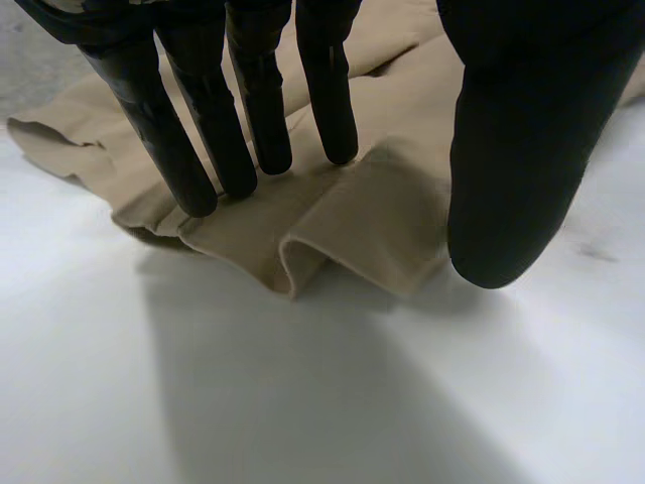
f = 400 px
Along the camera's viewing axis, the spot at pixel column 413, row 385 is 4.0 in out.
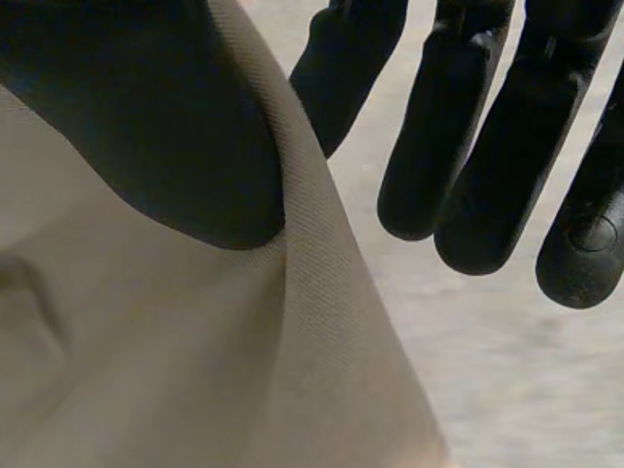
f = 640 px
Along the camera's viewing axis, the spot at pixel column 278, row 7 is 30.1 in out.
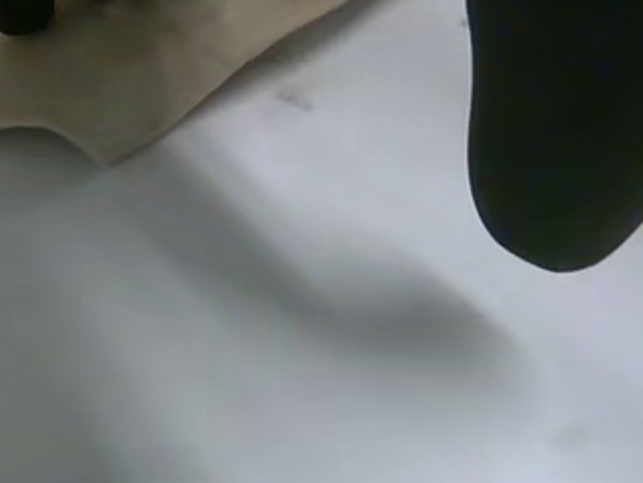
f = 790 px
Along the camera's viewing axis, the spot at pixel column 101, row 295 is 5.5 in out.
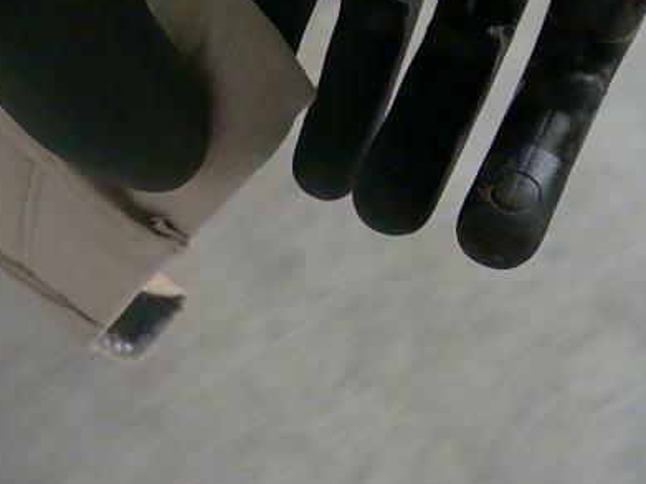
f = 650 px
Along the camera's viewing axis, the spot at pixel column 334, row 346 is 24.6 in out.
